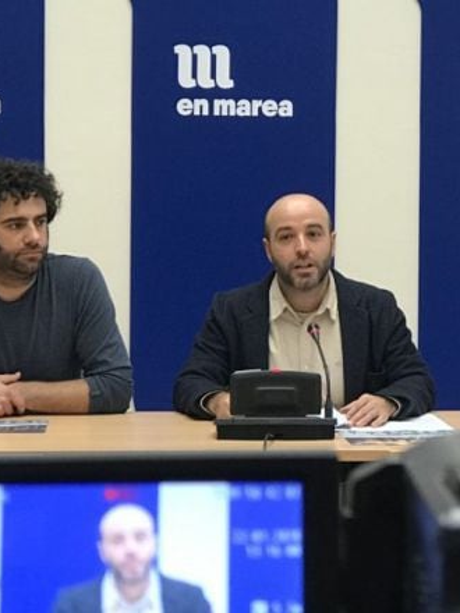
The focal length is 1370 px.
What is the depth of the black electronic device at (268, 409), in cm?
348.2
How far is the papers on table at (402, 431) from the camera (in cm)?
355.9
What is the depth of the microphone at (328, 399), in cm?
393.1
